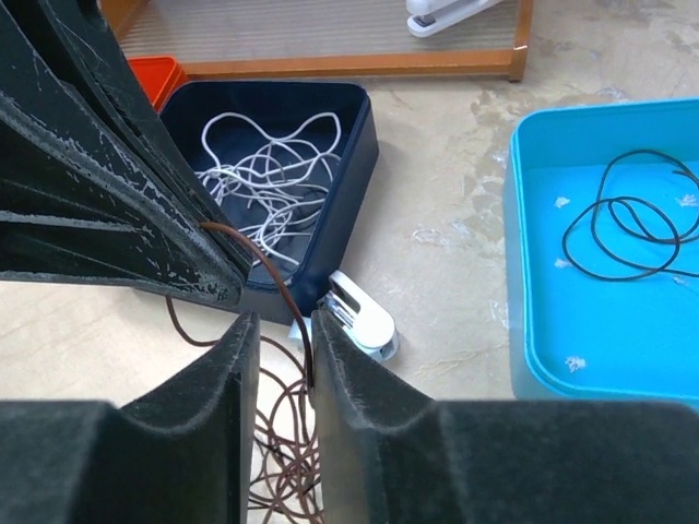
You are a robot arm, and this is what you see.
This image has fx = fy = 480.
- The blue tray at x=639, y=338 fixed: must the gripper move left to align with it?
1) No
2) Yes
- 1)
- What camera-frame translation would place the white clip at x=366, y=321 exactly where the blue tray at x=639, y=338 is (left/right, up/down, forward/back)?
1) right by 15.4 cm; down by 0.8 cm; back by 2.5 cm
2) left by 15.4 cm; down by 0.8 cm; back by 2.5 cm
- 1)
